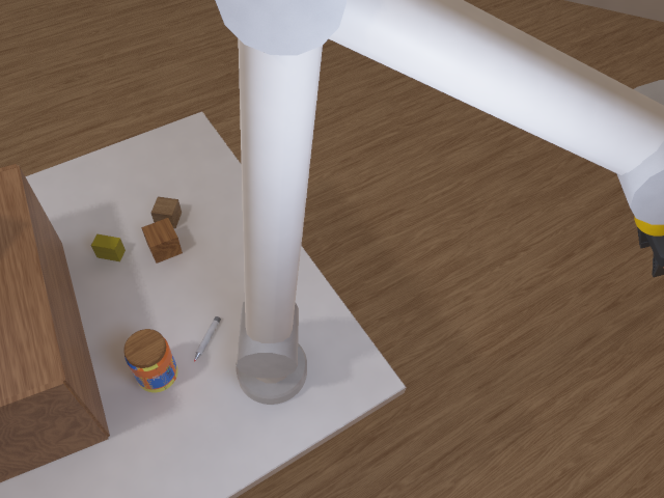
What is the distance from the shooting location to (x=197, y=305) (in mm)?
1197

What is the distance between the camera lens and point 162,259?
1252 millimetres

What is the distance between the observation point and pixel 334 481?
69.38 inches

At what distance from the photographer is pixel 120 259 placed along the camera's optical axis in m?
1.252

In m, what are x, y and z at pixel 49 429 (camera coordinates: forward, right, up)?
(0.924, -0.433, -0.276)

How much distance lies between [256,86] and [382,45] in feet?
0.402

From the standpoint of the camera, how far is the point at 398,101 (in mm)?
2759

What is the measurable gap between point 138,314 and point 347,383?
1.410 ft

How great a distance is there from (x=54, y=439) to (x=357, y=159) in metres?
1.803

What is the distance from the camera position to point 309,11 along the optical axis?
0.460 metres

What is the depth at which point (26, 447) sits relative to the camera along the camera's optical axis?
3.076 feet

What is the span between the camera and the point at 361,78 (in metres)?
2.845

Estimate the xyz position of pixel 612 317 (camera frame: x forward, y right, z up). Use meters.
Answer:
(2.121, 0.994, -0.244)

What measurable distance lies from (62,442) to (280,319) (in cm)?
42.5

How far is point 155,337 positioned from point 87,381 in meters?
0.131

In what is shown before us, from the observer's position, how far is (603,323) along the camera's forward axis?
2.108m

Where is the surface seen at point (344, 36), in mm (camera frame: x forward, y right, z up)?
(492, 11, 174)
